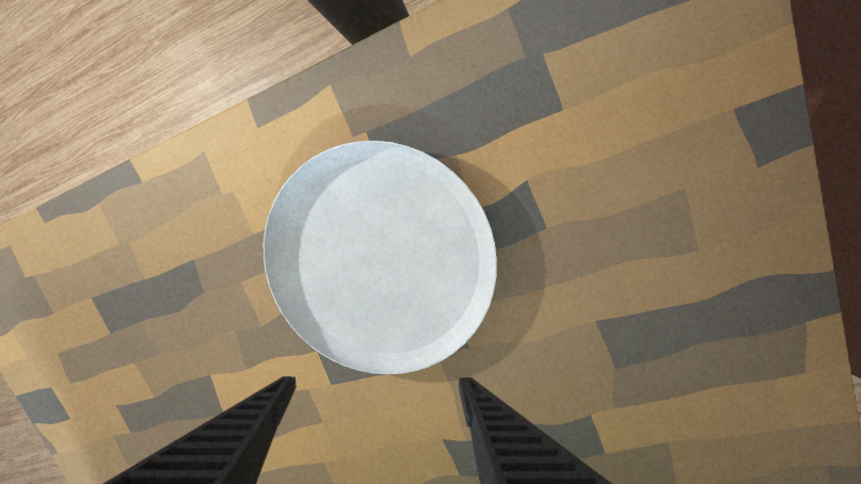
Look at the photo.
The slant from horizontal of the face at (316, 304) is 0°.
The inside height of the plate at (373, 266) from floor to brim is 1.4 cm.
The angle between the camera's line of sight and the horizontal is 77°.
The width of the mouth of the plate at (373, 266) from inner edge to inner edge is 20.8 cm.
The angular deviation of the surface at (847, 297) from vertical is 0°.
